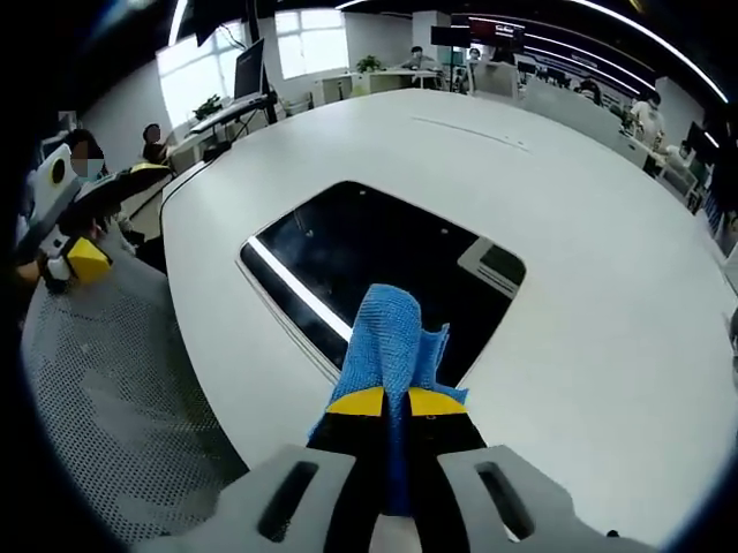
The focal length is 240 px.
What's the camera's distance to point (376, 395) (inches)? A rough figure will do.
about 4 in
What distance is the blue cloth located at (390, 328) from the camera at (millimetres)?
about 120 mm
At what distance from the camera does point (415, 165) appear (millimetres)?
about 299 mm
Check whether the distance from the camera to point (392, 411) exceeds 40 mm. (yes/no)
yes
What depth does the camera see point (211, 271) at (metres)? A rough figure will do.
about 0.20 m
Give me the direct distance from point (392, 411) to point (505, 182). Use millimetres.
about 295 mm
